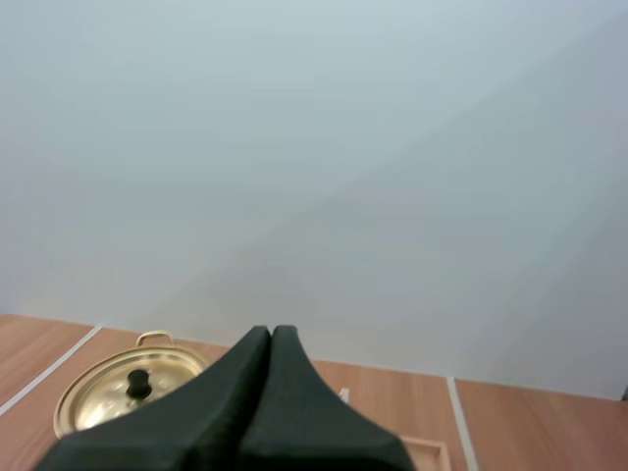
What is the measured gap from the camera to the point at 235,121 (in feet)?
1.645

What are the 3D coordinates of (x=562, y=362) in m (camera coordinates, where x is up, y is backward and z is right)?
(-0.186, -0.567, 0.368)

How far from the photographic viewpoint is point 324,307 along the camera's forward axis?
1.948ft

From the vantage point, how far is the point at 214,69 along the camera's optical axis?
479mm

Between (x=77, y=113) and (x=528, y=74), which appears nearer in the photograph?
(x=528, y=74)

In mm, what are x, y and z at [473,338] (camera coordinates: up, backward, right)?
(-150, -574, 235)

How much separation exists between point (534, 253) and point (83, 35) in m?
0.657

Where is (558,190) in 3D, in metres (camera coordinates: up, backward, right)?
(0.061, -0.480, 0.306)

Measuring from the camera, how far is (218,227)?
0.569m

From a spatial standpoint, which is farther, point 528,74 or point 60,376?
point 60,376

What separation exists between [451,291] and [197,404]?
535 mm

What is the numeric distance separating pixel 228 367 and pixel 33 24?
1.995 ft

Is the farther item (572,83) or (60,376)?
(60,376)

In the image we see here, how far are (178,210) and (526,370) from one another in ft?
1.917

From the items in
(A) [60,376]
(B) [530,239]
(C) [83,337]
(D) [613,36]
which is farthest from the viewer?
(C) [83,337]

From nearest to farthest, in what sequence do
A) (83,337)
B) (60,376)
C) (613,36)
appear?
(613,36) < (60,376) < (83,337)

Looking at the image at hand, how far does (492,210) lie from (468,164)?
7.1 cm

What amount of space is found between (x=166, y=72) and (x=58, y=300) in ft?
1.508

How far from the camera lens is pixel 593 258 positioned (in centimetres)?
50.6

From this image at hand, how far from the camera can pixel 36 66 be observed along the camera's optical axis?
50.7cm

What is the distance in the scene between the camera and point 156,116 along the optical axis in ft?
1.687

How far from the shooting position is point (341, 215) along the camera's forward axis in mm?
533

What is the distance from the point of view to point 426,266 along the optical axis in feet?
1.781
